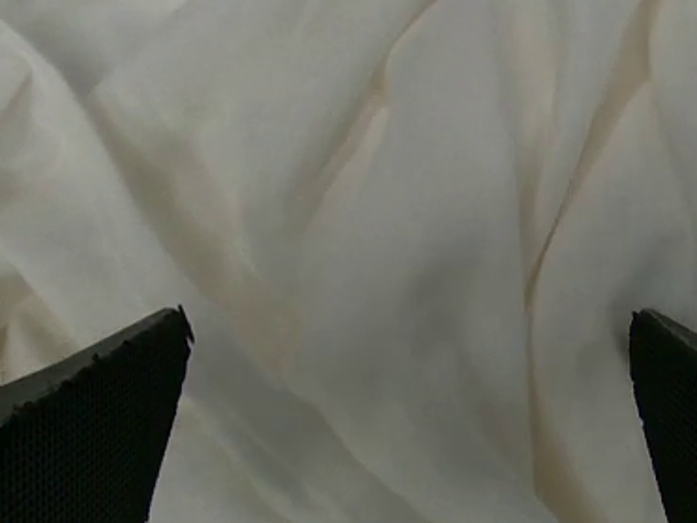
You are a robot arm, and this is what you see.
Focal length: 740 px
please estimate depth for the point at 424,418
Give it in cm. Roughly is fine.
15 centimeters

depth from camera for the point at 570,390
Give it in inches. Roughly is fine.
6 inches

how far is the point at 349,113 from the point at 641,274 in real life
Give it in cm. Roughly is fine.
7 centimeters

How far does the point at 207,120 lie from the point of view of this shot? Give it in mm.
176 millimeters

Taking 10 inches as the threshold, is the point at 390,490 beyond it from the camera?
No

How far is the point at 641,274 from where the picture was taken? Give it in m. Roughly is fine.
0.14 meters

